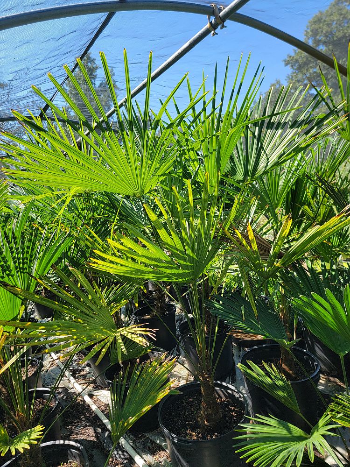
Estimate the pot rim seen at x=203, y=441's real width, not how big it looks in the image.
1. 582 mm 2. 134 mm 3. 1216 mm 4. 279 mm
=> 4.
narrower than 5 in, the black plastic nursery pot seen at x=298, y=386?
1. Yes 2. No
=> 2.
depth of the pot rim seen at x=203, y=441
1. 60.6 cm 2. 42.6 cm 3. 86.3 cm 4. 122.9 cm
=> 4.
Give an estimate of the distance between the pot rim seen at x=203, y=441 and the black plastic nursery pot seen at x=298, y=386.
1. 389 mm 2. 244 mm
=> 1.
